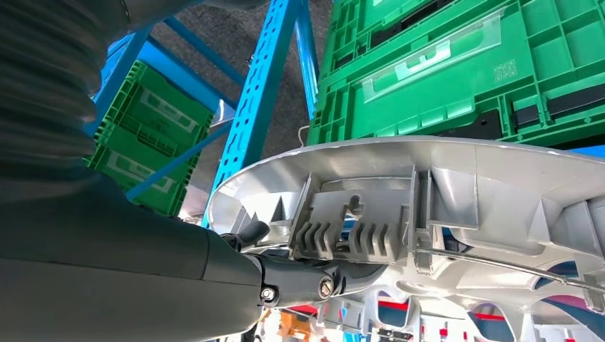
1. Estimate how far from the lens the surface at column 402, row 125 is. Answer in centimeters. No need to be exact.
38 cm
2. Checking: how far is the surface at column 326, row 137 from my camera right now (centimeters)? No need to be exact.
49 cm
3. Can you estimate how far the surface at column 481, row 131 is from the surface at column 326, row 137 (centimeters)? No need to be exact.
23 cm
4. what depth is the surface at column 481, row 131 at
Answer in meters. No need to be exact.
0.30 m
